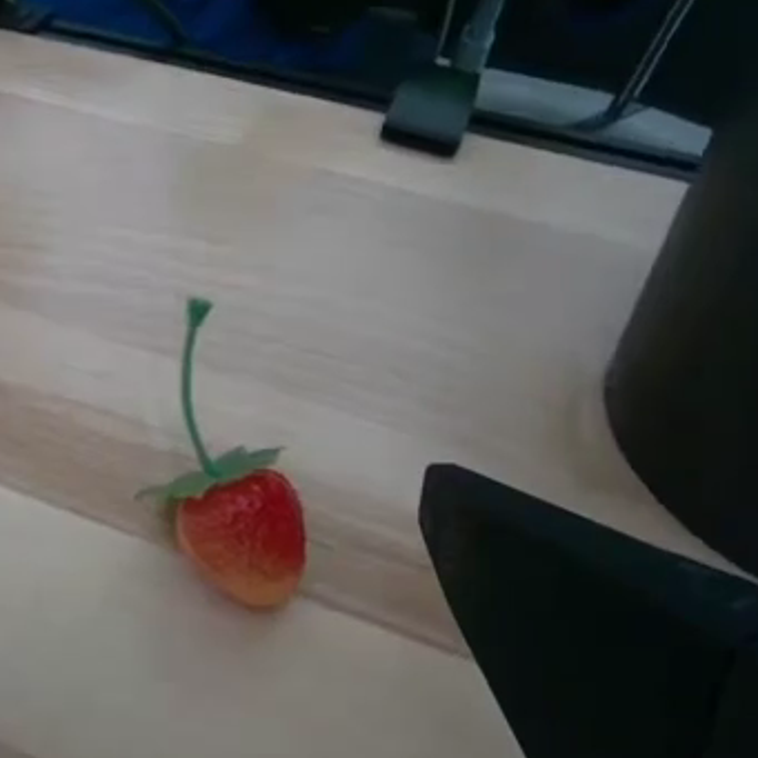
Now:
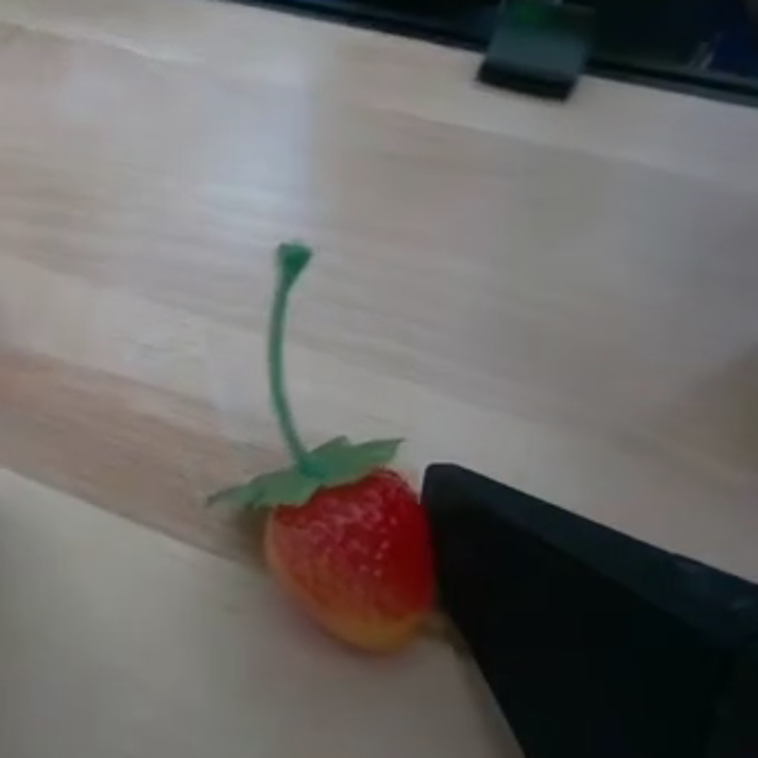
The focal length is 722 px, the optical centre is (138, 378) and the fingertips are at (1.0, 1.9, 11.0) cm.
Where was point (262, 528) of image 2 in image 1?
[174, 516]
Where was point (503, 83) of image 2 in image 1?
[401, 141]
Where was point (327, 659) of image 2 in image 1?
[226, 615]
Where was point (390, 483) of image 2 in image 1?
[270, 480]
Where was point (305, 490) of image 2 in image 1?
[205, 485]
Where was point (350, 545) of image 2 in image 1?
[236, 527]
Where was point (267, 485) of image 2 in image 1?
[181, 484]
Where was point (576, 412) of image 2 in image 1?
[435, 423]
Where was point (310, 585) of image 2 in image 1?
[209, 559]
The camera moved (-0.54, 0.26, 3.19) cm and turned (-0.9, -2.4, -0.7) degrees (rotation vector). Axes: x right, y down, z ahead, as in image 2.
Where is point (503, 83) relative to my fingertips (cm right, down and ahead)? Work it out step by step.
In image 1: (401, 141)
Lens distortion: small
Corrected for the turn = (401, 141) rotated by (0.9, 2.4, 0.7) degrees = (440, 128)
Parallax in x = 440 - 503 = -63 px
Pixels from centre = 440 - 138 = 302 px
Depth = (focal length * move right - pixels from centre * move ahead) / parallax = (722 * (-0.54) - 302 * 3.19) / (-63) = (-389.88 - 963.38) / (-63) = -1353.26 / (-63) = 21.5 cm
Right of the camera ≈ 11.0 cm
Down from the camera ≈ -8.9 cm
From the fingertips = (right, down, depth) - fingertips = (11.0, -8.9, 21.5) - (1.0, 1.9, 11.0) = (10.0, -10.8, 10.5) cm
Between the fingers? no
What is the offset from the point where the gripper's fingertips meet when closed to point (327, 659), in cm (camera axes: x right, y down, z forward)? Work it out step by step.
In image 1: (226, 615)
Lens distortion: small
Corrected for the turn = (226, 615) rotated by (0.9, 2.4, 0.7) degrees = (253, 605)
Parallax in x = 253 - 327 = -74 px
Pixels from centre = 253 - 138 = 115 px
Depth = (focal length * move right - pixels from centre * move ahead) / parallax = (722 * (-0.54) - 115 * 3.19) / (-74) = (-389.88 - 366.85) / (-74) = -756.73 / (-74) = 10.2 cm
Right of the camera = (x - centre x) * depth / focal length = (327 - 138) * 10.2 / 722 = 2.7 cm
Down from the camera = (y - centre y) * depth / focal length = (659 - 378) * 10.2 / 722 = 4.0 cm
From the fingertips = (right, down, depth) - fingertips = (2.7, 4.0, 10.2) - (1.0, 1.9, 11.0) = (1.7, 2.1, -0.8) cm
Between the fingers? maybe
